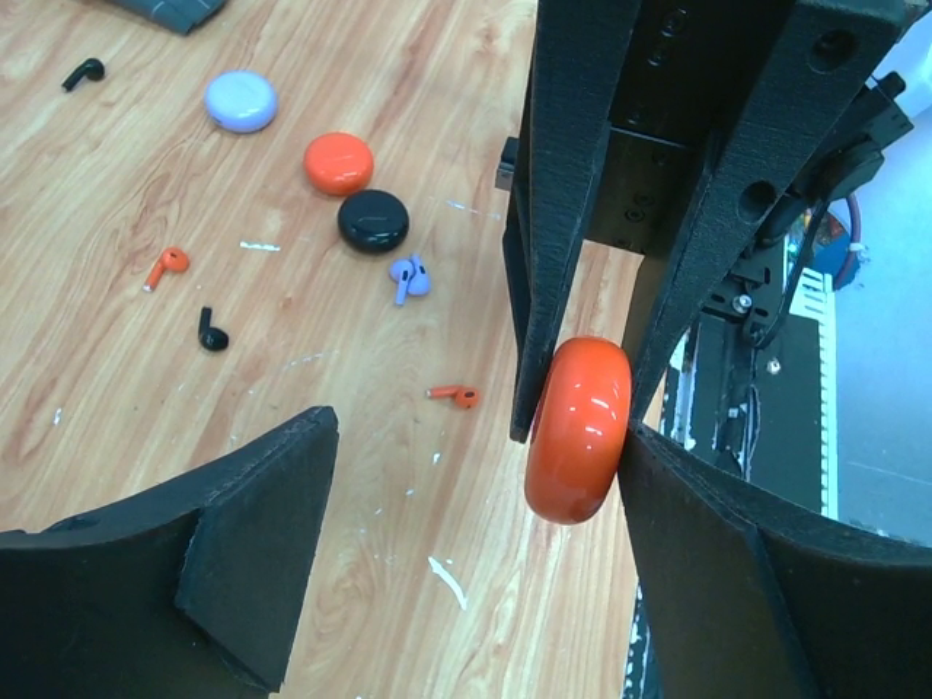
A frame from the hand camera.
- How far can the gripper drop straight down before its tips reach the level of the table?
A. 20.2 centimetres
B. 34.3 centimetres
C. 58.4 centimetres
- A
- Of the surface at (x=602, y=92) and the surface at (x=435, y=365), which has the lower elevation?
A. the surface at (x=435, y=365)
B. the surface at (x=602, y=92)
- A
